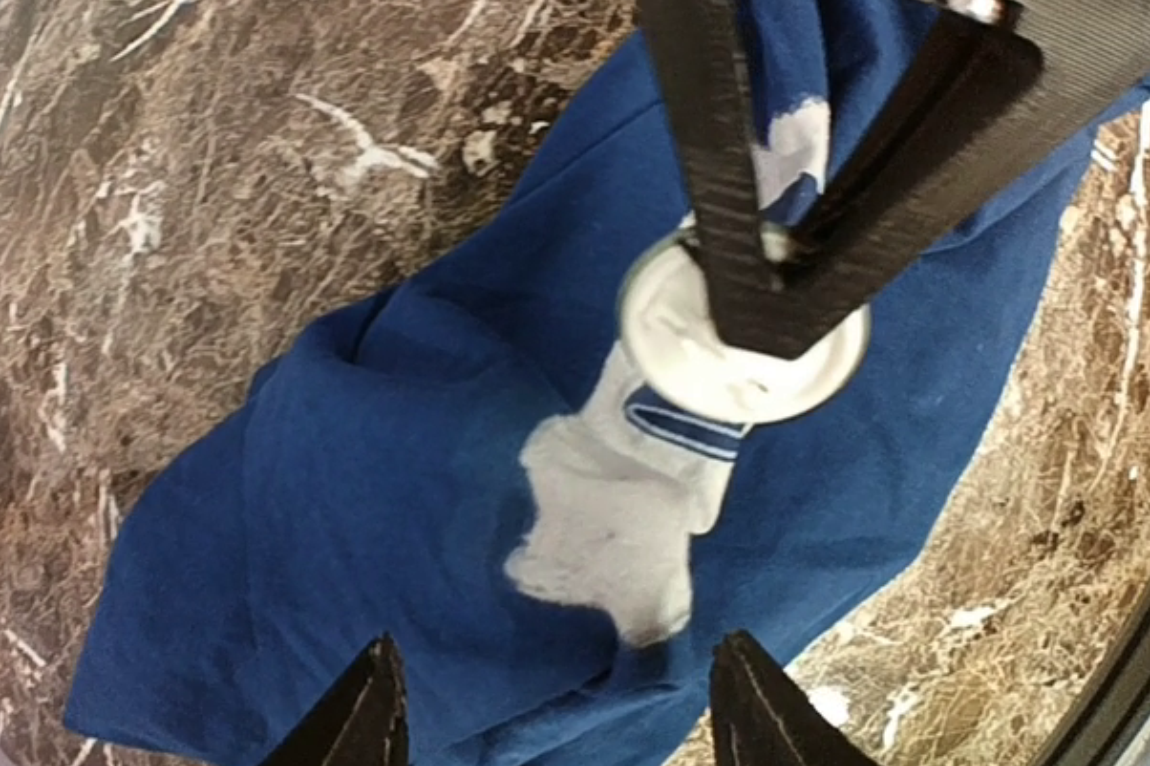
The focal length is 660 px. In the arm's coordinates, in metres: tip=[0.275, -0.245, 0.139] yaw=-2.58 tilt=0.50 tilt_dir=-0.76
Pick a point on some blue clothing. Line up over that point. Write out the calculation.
Blue clothing: at (457, 478)
Going straight down, the gripper lands at: (581, 595)
Gap right in the picture ~ -0.028 m
Gap up in the picture ~ 0.023 m
Picture right, in the arm's axes = (cos(yaw), sin(yaw)) = (cos(-2.58), sin(-2.58)) = (-0.846, -0.533)
Picture up, in the arm's axes = (-sin(yaw), cos(yaw)) = (0.533, -0.846)
Move = gap right * picture right + gap up * picture up = -0.028 * (-0.846, -0.533) + 0.023 * (0.533, -0.846) = (0.036, -0.005) m
Target = tip + move = (0.275, -0.245) + (0.036, -0.005) = (0.311, -0.250) m
Distance to move = sqrt(0.036**2 + (-0.005)**2) = 0.036 m
Already lined up (within 0.02 m)? 0.036 >= 0.02, so no
